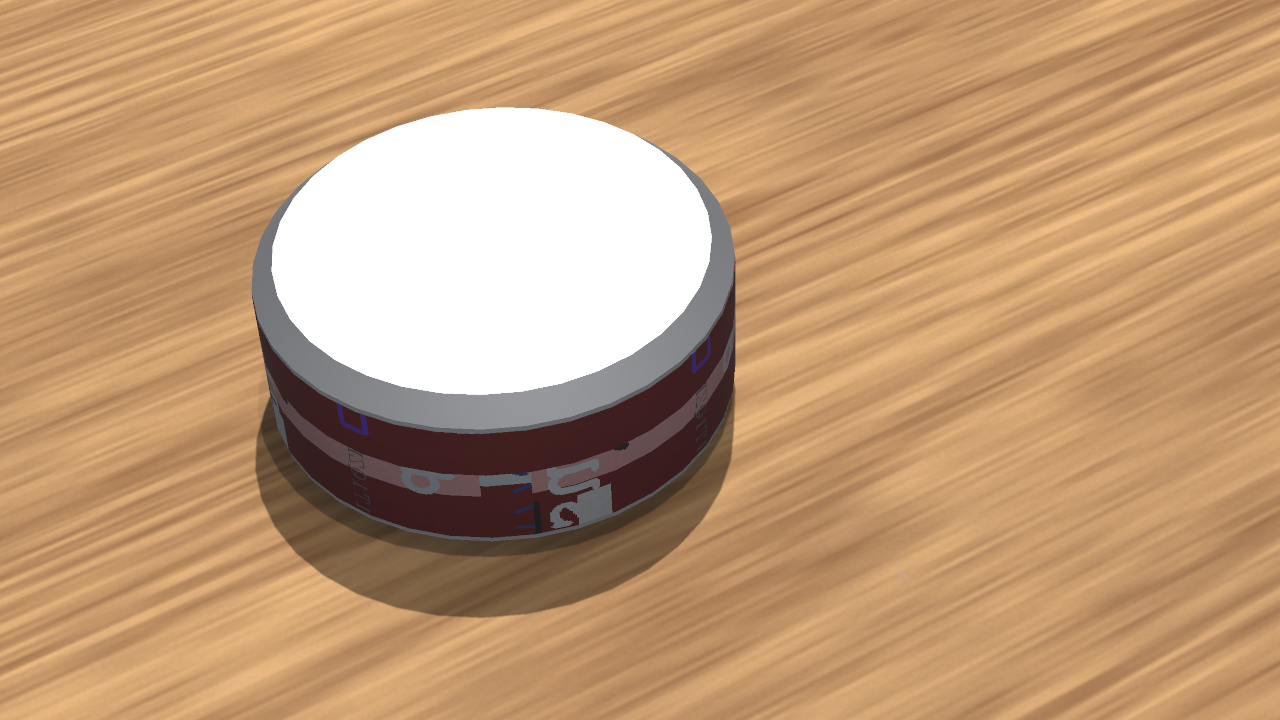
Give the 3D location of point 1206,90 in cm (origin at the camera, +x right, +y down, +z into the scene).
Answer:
(11.9, -5.6, 50.6)

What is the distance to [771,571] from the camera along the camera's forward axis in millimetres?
412

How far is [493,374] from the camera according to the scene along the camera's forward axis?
0.398 m

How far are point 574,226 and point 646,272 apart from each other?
0.018m

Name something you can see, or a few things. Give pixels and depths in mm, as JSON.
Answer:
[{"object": "can", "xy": [498, 323], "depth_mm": 407}]

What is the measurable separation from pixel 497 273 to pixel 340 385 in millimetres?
35

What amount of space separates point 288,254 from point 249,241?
0.060 m

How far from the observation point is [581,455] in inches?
15.88

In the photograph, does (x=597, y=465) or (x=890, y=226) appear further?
(x=890, y=226)

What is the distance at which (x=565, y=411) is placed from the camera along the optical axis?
39.6cm

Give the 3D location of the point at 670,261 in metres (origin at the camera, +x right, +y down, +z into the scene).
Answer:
(0.005, -0.017, 0.418)

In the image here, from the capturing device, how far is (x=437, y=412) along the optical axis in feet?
1.298

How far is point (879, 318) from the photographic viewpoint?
0.457 meters

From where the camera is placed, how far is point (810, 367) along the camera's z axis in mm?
448

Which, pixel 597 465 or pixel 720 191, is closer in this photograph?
pixel 597 465

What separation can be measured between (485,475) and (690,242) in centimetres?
5.6

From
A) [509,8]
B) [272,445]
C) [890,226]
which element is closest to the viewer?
[272,445]

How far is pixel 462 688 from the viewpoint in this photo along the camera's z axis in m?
0.395
